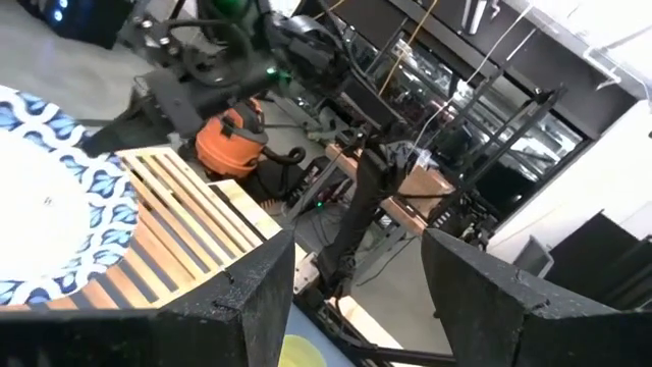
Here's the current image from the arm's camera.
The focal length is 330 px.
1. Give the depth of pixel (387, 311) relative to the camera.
About 260.4 centimeters
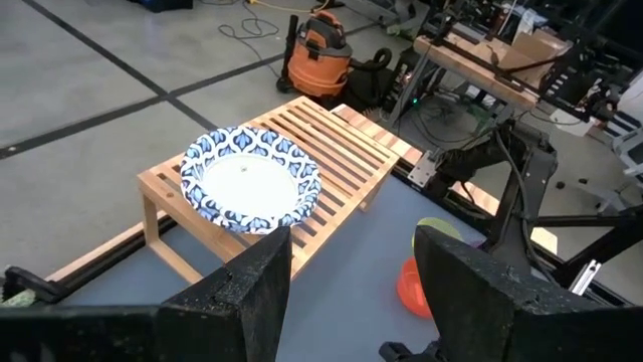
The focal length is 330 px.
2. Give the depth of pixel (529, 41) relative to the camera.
About 184.9 centimeters
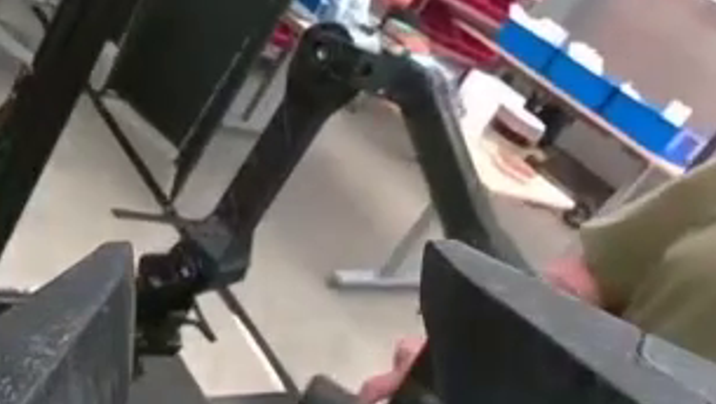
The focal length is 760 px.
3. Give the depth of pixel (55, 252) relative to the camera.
About 225.2 centimeters
